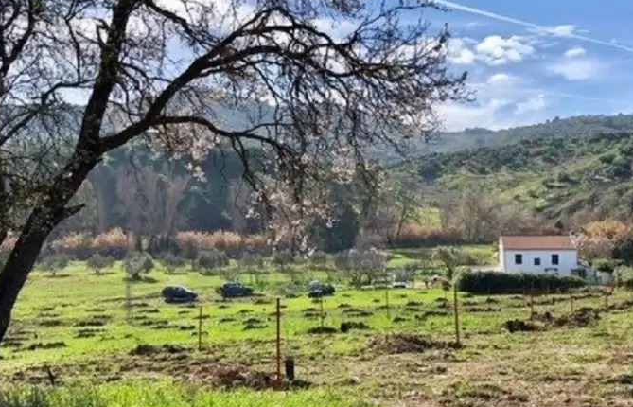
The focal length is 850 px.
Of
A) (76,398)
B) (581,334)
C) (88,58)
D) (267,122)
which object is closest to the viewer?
(76,398)

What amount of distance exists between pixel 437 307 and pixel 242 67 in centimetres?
2985

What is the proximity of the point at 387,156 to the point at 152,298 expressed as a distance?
4431 centimetres

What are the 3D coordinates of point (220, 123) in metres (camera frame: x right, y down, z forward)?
(-1.50, -1.25, 13.40)

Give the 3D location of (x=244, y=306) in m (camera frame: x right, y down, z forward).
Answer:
(-3.95, 5.64, 47.30)

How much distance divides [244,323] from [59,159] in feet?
87.1

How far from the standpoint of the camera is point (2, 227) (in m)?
9.62

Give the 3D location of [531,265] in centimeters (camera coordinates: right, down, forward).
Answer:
(1712, 494, 6769)

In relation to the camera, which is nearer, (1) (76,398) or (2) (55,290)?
(1) (76,398)

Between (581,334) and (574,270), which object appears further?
(574,270)

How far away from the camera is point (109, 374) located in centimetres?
1904

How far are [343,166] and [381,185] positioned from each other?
69 centimetres

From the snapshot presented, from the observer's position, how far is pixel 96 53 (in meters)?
10.7

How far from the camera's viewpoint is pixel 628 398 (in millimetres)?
11036

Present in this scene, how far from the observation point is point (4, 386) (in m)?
12.9

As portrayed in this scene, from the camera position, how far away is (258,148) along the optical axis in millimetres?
13311

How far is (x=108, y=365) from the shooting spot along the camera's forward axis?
2138cm

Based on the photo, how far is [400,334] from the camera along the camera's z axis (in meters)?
23.0

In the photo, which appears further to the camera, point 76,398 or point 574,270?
point 574,270

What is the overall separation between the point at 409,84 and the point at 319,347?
44.8ft

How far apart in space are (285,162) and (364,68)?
2.03 m

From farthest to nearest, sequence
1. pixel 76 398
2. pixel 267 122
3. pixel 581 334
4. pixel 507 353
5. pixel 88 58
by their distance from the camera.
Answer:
1. pixel 581 334
2. pixel 507 353
3. pixel 267 122
4. pixel 88 58
5. pixel 76 398

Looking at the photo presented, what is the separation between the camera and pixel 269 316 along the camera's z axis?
3887 centimetres
